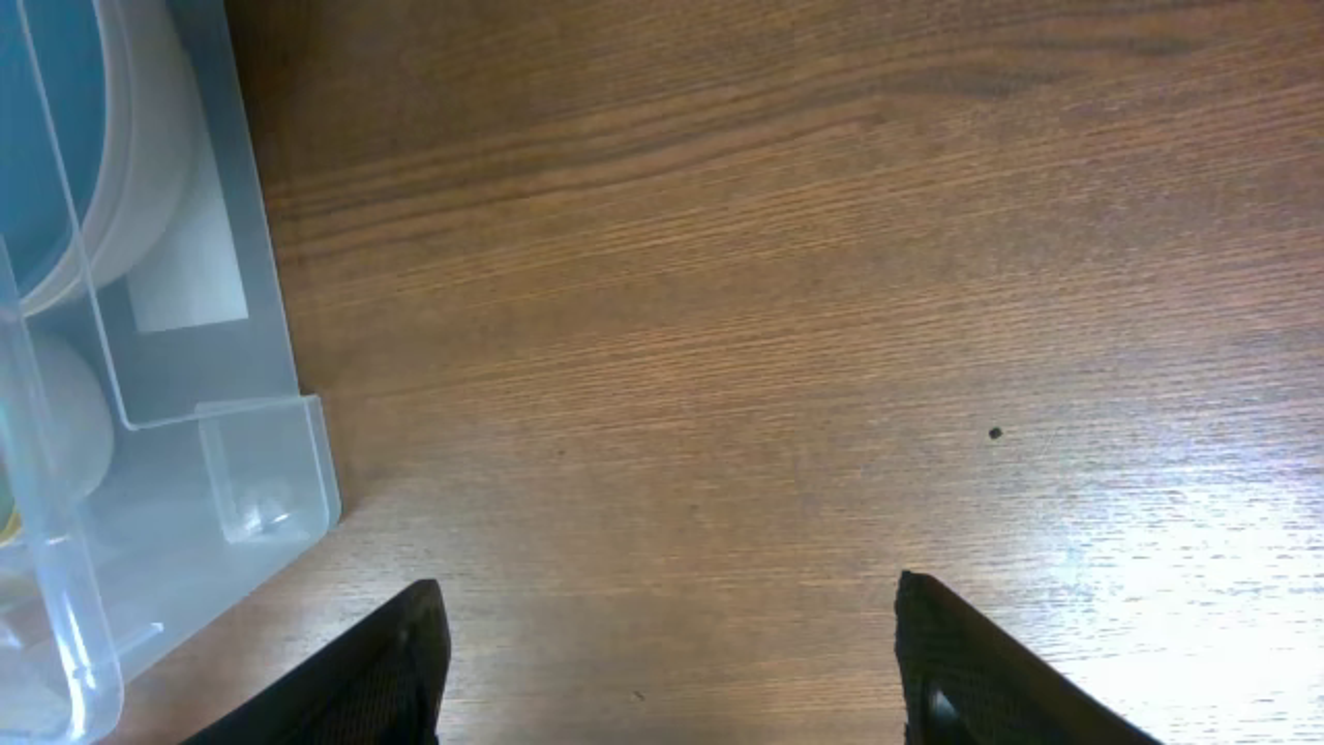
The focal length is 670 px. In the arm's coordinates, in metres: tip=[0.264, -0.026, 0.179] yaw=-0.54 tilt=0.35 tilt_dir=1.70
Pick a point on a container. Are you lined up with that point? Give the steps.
Container: pixel (168, 474)
Where the gripper would land: (760, 386)
Error right in the picture ≈ -0.263 m
Error up in the picture ≈ -0.046 m
Picture right, in the arm's axes = (cos(yaw), sin(yaw)) = (cos(-0.54), sin(-0.54)) = (0.858, -0.514)
Picture up, in the arm's axes = (-sin(yaw), cos(yaw)) = (0.514, 0.858)
Move = error right × picture right + error up × picture up = -0.263 × (0.858, -0.514) + (-0.046) × (0.514, 0.858) = (-0.249, 0.096) m
Target = tip + move = (0.264, -0.026) + (-0.249, 0.096) = (0.015, 0.070) m
Length of the move = √((-0.249)² + 0.096²) = 0.267 m
Lined up (within 0.02 m)? 0.267 ≥ 0.02, so no
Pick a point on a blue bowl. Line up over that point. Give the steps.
Blue bowl: pixel (34, 241)
Where the gripper would land: (760, 386)
Error right in the picture ≈ -0.284 m
Error up in the picture ≈ 0.058 m
Picture right, in the arm's axes = (cos(yaw), sin(yaw)) = (cos(-0.54), sin(-0.54)) = (0.858, -0.514)
Picture up, in the arm's axes = (-sin(yaw), cos(yaw)) = (0.514, 0.858)
Move = error right × picture right + error up × picture up = -0.284 × (0.858, -0.514) + 0.058 × (0.514, 0.858) = (-0.214, 0.196) m
Target = tip + move = (0.264, -0.026) + (-0.214, 0.196) = (0.050, 0.170) m
Length of the move = √((-0.214)² + 0.196²) = 0.290 m
Already lined up (within 0.02 m)? 0.290 ≥ 0.02, so no
